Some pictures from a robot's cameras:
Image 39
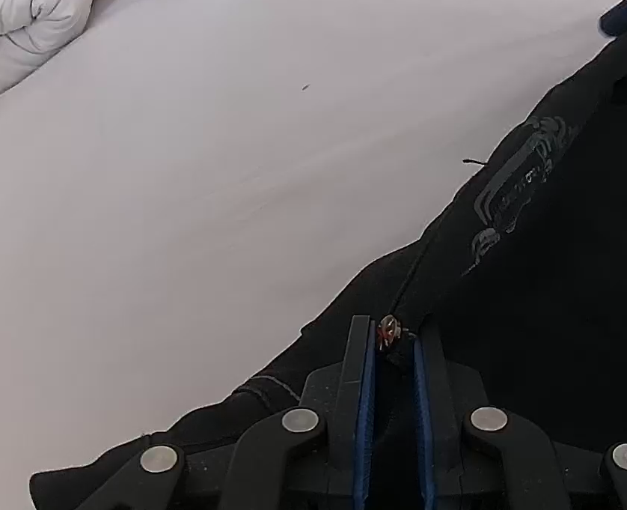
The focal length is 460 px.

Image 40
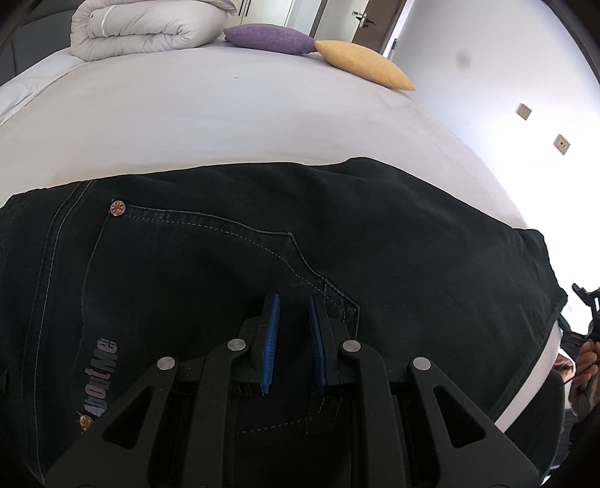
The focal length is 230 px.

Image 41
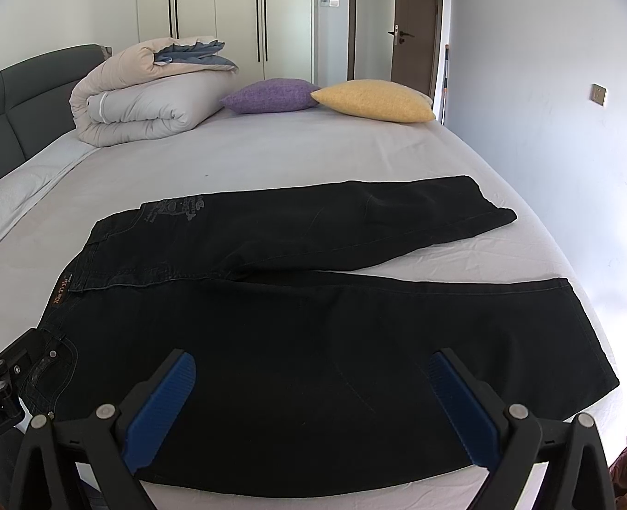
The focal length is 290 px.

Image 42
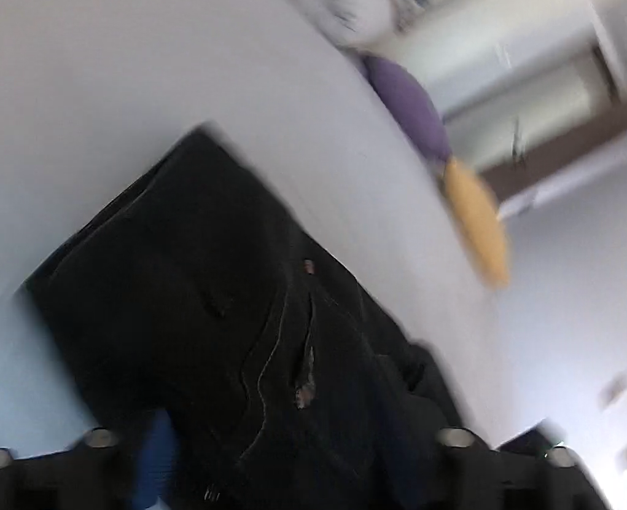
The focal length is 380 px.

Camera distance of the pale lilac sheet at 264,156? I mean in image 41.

Around 64.0 centimetres.

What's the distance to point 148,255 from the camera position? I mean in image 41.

Around 36.9 centimetres.

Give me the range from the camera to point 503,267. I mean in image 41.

Around 33.7 centimetres.

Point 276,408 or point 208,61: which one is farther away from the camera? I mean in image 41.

Point 208,61.

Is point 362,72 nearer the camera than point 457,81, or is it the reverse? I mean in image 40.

Point 362,72.

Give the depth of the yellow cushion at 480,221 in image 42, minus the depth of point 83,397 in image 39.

83.5 centimetres.

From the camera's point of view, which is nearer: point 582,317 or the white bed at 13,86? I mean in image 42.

The white bed at 13,86.

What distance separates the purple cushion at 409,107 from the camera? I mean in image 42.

Around 106.7 centimetres.

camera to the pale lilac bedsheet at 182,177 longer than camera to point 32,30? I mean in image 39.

No.

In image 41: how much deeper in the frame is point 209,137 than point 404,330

Around 53.5 centimetres.

